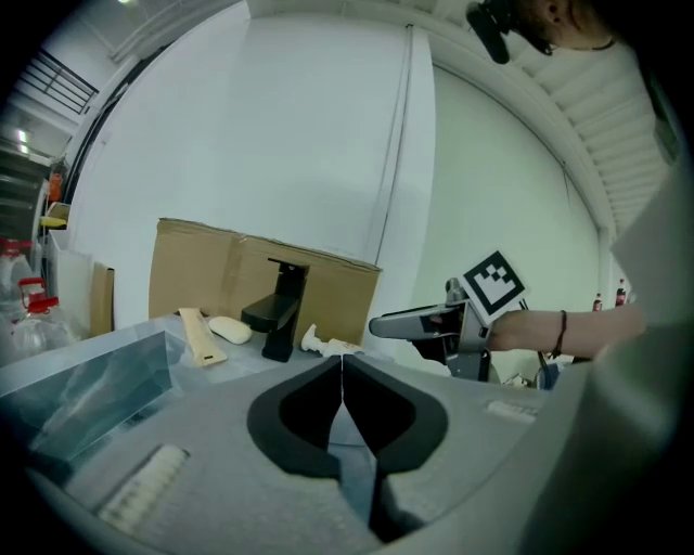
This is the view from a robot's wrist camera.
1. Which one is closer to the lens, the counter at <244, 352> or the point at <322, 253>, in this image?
the counter at <244, 352>
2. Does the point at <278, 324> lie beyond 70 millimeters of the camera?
yes
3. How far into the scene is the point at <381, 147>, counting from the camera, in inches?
14.4 inches
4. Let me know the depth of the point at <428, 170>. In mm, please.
344 millimeters
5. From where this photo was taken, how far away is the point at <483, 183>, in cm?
59.7 centimeters
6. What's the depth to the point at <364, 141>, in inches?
14.3 inches
